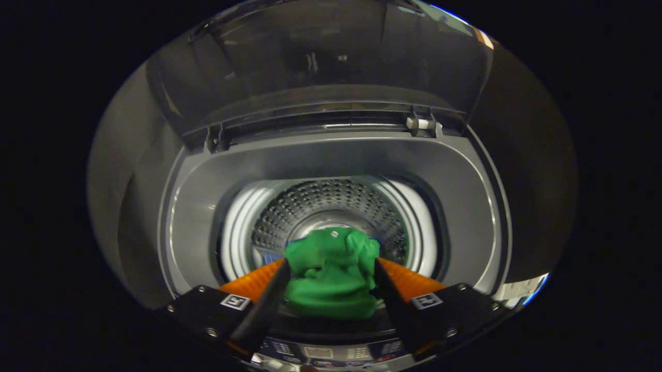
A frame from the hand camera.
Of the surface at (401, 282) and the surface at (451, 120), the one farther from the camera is the surface at (451, 120).
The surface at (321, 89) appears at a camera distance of 13 cm.
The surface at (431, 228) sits 17 cm from the camera.
